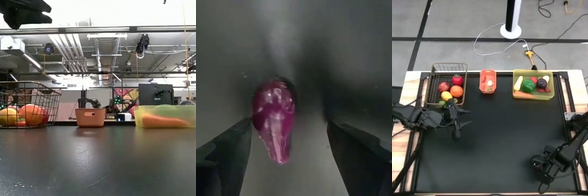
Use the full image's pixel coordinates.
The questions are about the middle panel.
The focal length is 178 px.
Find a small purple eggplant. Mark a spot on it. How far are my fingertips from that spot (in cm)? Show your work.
Where the fingertips would meet: pixel (294, 126), depth ≈ 10.9 cm
Small purple eggplant: pixel (274, 120), depth ≈ 10.1 cm
Ahead = object depth − fingertip depth = 10.1 − 10.9 = -0.8 cm
Right of the fingertips ≈ -1.2 cm
Down from the fingertips ≈ -0.5 cm
Straight-line distance = √(ahead² + right² + down²) = √((-0.8)² + (-1.2)² + (-0.5)²) = 1.5 cm
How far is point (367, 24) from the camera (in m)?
0.101
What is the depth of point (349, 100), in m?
0.112
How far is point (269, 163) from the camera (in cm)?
13.2
